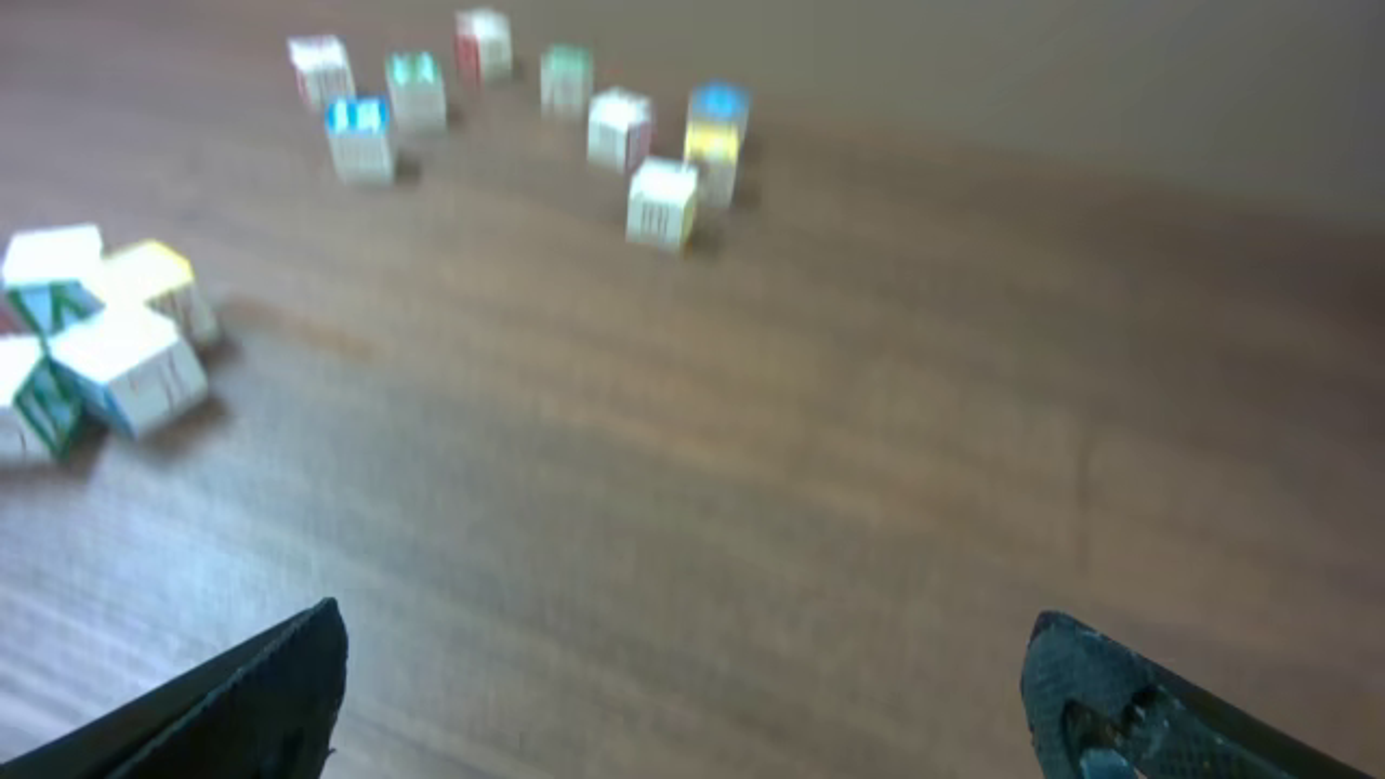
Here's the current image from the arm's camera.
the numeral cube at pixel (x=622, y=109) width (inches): 1.5
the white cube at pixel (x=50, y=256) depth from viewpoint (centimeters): 27.4
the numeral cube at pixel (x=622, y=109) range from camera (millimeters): 427
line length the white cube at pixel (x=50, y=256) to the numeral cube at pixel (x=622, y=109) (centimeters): 28.6
